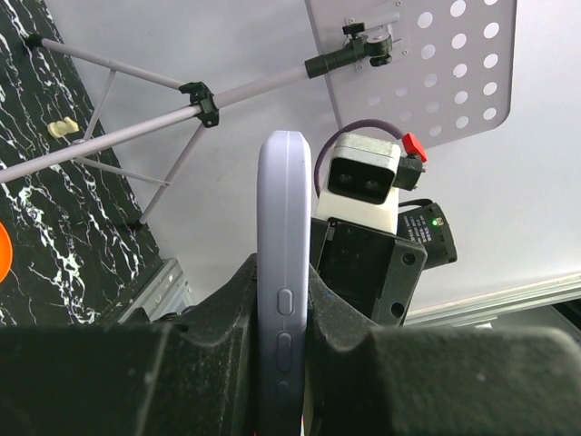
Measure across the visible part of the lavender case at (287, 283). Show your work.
Real size ≈ 1.1 cm
Opposite edges: (257, 283), (308, 283)
Apparent size = 308 - 257 = 51 px
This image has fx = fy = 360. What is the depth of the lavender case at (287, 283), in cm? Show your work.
Distance = focal length · real size / apparent size = 360 · 1.1 / 51 = 7.8 cm
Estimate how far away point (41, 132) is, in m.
0.536
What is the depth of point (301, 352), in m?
0.088
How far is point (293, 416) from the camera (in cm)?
8.2
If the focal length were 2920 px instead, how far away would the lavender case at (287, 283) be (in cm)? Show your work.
Distance = focal length · real size / apparent size = 2920 · 1.1 / 51 = 63.0 cm
